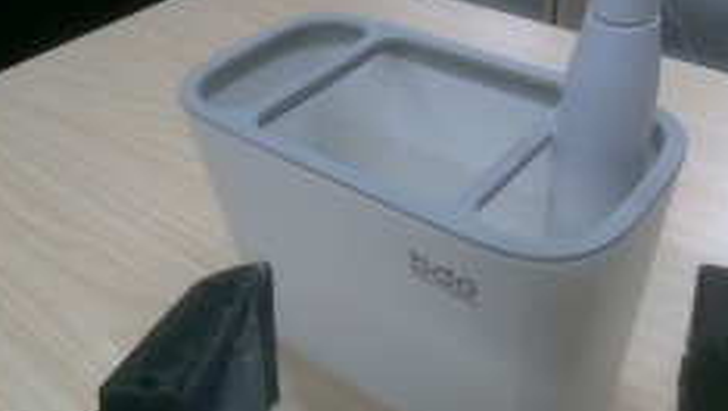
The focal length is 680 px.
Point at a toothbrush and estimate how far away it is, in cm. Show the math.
Pixel: (611, 85)
Edges: (573, 56), (656, 68)
Span in pixels = √((656 − 573)² + (68 − 56)²) = 84 px
Physical span ≈ 1.9 cm
Depth = focal length × physical span ÷ span in pixels = 680 × 1.9 ÷ 84 = 15.4 cm
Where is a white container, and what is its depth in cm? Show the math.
Pixel: (371, 129)
Edges: (354, 385), (455, 45)
Span in pixels = √((455 − 354)² + (385 − 45)²) = 355 px
Physical span ≈ 12.6 cm
Depth = focal length × physical span ÷ span in pixels = 680 × 12.6 ÷ 355 = 24.1 cm
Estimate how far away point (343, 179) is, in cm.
17.4
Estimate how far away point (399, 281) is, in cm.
18.6
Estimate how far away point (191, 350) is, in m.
0.074
